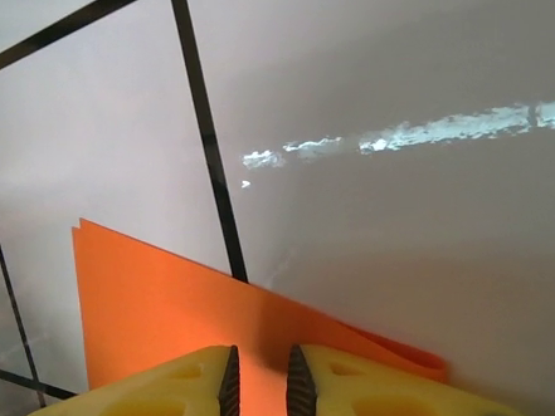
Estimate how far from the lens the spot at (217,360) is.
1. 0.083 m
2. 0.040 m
1
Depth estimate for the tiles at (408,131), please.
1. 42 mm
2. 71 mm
2
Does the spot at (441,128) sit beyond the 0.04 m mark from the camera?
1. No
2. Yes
2
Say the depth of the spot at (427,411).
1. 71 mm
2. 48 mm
1
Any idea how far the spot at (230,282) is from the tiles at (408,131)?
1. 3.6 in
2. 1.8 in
2
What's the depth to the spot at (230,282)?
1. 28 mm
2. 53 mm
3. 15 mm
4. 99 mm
4
